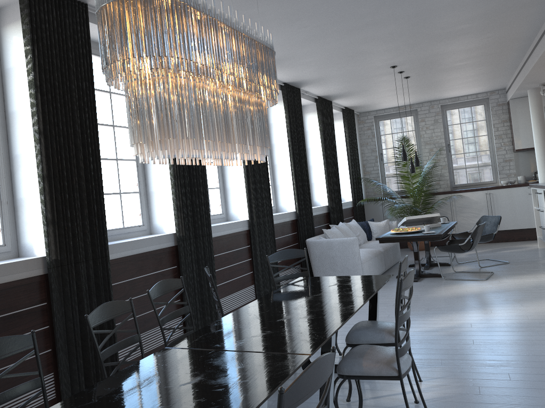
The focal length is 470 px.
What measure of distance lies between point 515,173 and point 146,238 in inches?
346

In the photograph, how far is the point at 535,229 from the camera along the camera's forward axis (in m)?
9.78

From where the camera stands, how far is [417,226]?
774cm

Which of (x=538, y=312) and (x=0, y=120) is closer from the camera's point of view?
(x=0, y=120)

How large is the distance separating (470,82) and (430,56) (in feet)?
9.01

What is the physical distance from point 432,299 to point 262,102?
416cm

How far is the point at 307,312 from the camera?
3083mm

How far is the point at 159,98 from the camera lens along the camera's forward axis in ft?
6.55

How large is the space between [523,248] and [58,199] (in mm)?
8414

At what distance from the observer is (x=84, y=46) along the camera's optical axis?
399 cm

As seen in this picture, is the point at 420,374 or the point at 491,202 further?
the point at 491,202

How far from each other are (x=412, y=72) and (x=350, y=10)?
11.1 feet

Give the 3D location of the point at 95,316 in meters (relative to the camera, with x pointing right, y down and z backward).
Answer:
(-1.00, 0.75, -2.66)

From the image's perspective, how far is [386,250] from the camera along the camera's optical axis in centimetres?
813

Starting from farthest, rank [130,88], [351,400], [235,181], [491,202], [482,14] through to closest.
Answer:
[491,202], [235,181], [482,14], [351,400], [130,88]

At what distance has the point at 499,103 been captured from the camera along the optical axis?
10432 mm

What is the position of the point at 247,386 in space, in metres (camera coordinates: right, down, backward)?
(-0.10, 0.84, -1.96)

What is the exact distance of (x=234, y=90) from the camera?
246 cm

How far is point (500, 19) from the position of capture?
5672 mm

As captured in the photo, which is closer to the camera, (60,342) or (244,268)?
(60,342)

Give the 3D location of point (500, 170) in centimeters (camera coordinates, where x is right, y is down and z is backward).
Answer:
(504, -32, -1045)

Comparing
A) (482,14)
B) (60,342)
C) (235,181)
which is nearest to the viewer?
(60,342)

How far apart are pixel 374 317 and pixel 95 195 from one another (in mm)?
2491
